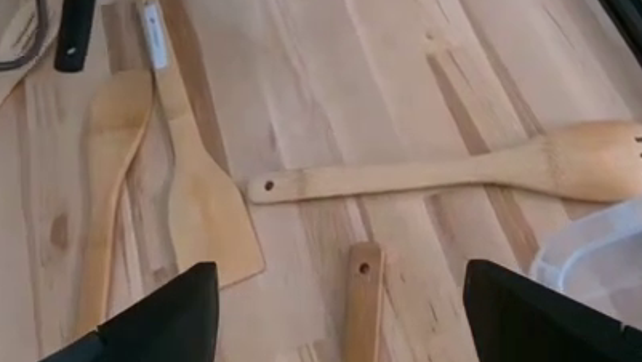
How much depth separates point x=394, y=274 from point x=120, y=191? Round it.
approximately 6 cm

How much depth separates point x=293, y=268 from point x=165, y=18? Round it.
approximately 11 cm

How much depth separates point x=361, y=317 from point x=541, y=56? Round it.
approximately 5 cm

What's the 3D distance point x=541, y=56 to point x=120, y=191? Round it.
approximately 36 cm

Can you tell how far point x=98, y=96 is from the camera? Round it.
approximately 47 cm

